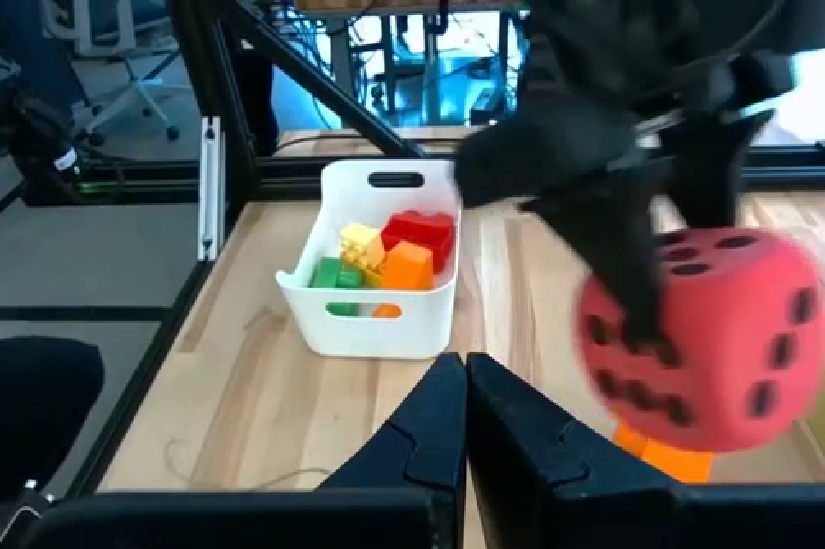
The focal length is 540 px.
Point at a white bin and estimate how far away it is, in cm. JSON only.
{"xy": [409, 336], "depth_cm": 42.2}
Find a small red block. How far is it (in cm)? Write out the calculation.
Position in the image: (427, 230)
Opposite edges: (391, 220), (452, 248)
Apparent span = sqrt((452 - 391)^2 + (248 - 220)^2) = 67 px
Real span ≈ 6.6 cm
Distance = focal length * real span / apparent span = 540 * 6.6 / 67 = 53.2 cm
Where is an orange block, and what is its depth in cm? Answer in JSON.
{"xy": [696, 469], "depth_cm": 32.1}
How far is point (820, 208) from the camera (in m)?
0.56
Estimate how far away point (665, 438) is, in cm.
23.9
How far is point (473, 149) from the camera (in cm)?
19.2
